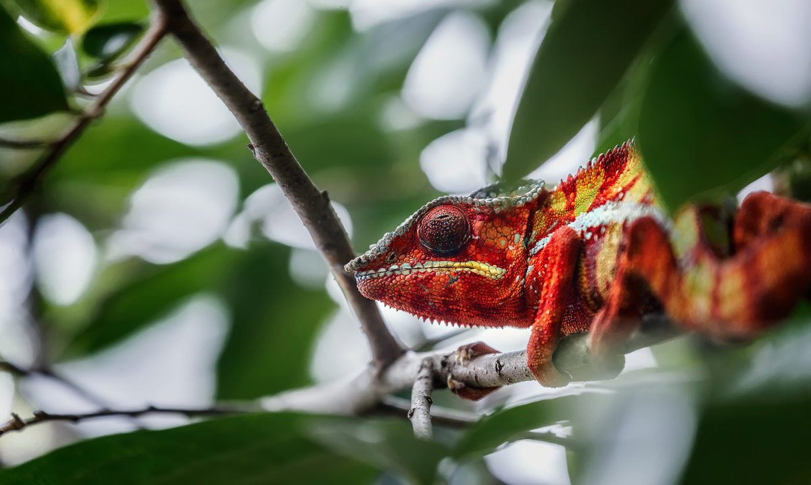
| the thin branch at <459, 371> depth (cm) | 23.0 |
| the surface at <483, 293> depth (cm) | 22.7 |
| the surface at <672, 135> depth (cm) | 16.8 |
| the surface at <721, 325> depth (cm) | 16.8 |
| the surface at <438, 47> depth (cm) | 33.7 |
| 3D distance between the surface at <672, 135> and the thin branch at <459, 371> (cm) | 8.2 |
